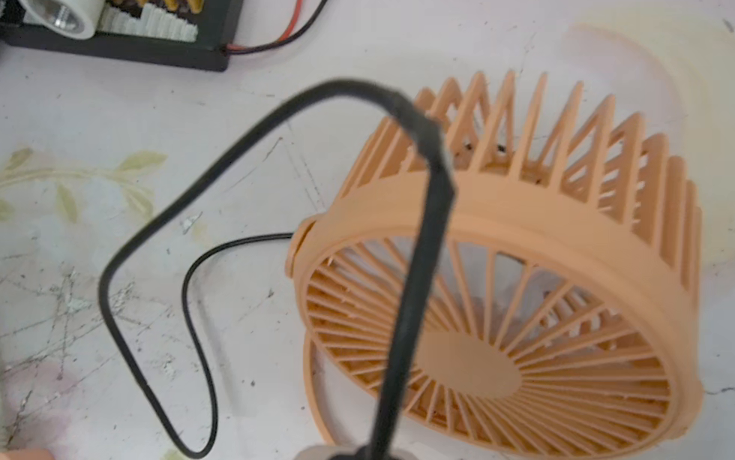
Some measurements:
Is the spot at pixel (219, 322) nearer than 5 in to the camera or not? No.
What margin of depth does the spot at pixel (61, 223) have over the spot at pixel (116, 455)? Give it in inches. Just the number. 1.8
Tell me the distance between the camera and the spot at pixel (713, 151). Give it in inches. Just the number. 11.3
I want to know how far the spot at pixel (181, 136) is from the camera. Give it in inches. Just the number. 11.7
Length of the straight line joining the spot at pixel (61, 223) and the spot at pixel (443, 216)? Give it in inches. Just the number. 11.0
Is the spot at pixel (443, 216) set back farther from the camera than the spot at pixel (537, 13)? No.
